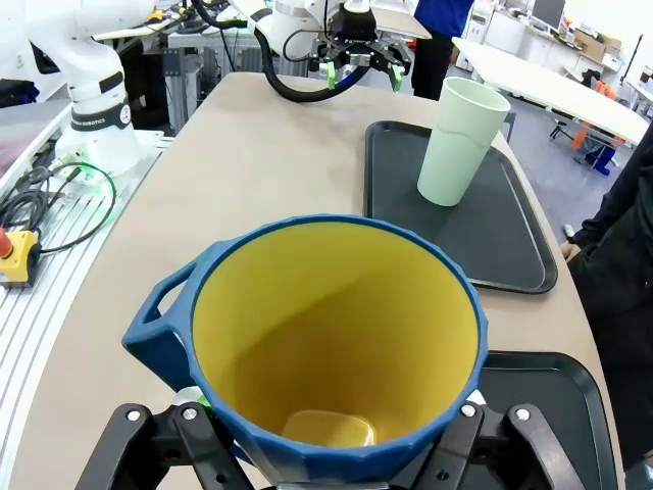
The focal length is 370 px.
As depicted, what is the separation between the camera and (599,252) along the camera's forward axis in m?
0.439

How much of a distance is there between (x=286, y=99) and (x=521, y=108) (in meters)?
3.586

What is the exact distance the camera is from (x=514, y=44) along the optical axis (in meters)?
3.192

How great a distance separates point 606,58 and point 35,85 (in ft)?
16.949

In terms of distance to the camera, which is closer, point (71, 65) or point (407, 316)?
point (407, 316)

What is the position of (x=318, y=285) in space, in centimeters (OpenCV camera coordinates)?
(-0.3, 1.2, 13.1)

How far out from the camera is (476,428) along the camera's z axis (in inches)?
3.38

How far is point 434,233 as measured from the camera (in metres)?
0.449

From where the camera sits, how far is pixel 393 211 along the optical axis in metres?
0.467

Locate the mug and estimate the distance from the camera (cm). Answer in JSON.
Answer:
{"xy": [337, 338], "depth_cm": 14.5}

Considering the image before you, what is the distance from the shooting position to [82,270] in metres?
0.510

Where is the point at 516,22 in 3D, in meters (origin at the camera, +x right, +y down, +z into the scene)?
(2.013, -2.445, 3.019)

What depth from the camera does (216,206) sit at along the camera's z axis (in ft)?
1.440

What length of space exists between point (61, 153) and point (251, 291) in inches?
28.23

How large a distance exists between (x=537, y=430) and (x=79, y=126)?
2.522 ft

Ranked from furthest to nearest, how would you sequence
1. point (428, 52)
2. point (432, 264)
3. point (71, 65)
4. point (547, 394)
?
point (428, 52), point (71, 65), point (547, 394), point (432, 264)

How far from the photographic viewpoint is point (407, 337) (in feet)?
0.422

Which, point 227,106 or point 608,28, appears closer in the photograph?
point 227,106
